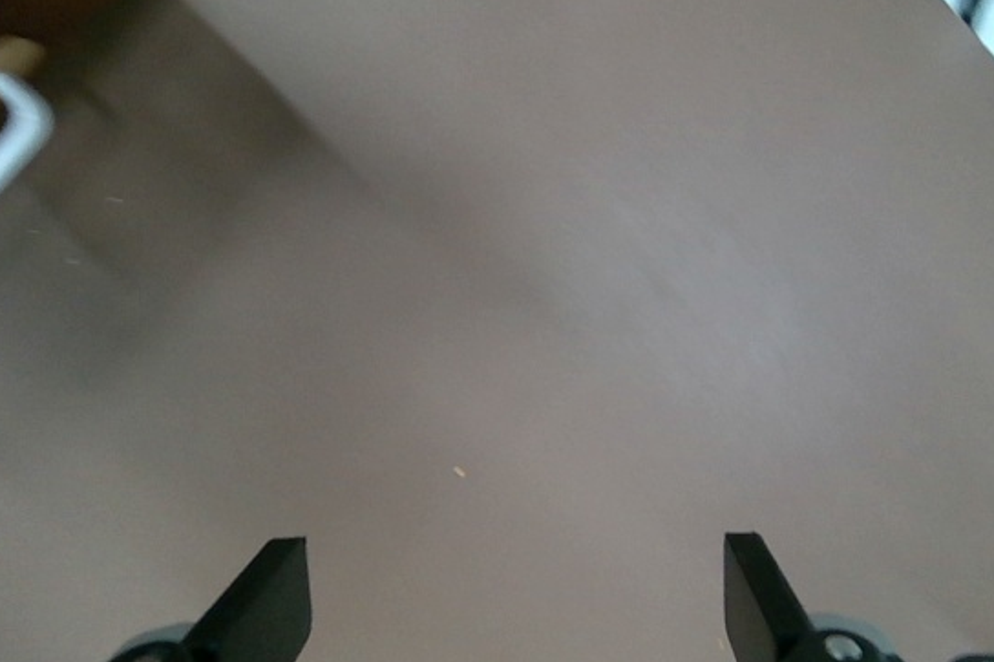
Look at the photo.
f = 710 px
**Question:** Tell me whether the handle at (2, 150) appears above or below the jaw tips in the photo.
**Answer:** above

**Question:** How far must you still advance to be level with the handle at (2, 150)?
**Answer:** 209mm

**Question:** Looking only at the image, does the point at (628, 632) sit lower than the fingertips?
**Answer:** yes

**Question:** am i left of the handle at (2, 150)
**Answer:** no

